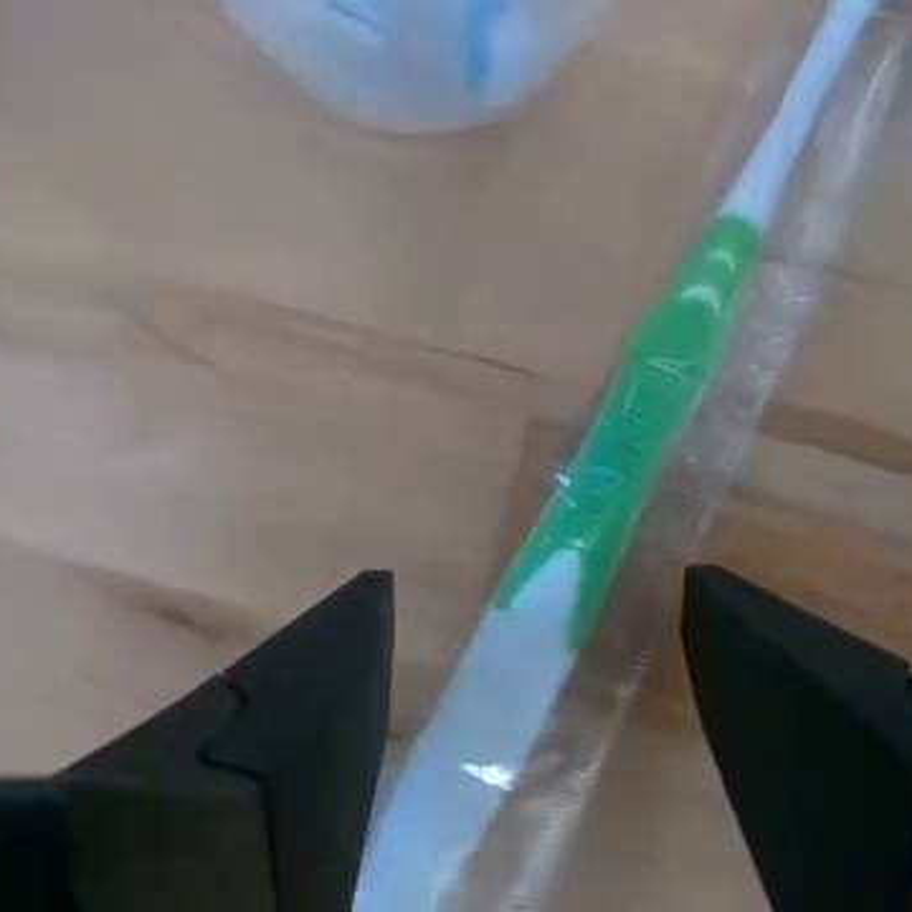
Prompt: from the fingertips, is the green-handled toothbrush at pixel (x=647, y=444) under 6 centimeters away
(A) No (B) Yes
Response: B

